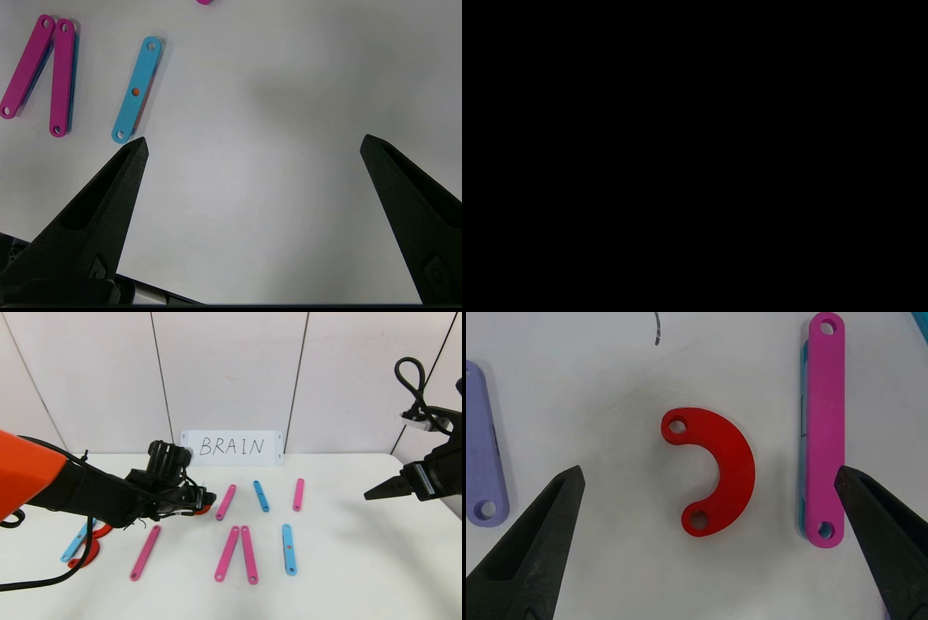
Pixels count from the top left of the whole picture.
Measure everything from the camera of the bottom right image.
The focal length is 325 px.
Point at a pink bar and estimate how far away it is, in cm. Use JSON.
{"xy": [825, 433], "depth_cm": 17.7}
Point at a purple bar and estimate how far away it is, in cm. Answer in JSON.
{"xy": [475, 443], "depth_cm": 16.1}
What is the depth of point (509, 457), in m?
0.17
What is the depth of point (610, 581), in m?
0.17
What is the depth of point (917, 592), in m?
0.08
